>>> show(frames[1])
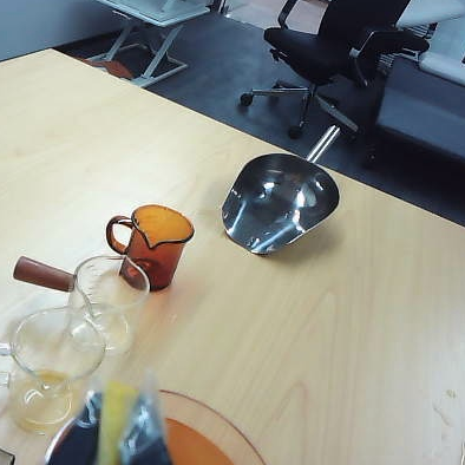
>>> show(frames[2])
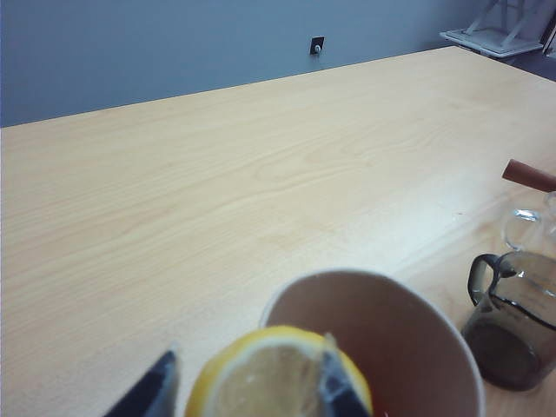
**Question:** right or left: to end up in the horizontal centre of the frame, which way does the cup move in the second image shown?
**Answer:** Left.

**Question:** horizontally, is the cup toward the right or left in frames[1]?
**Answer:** Left.

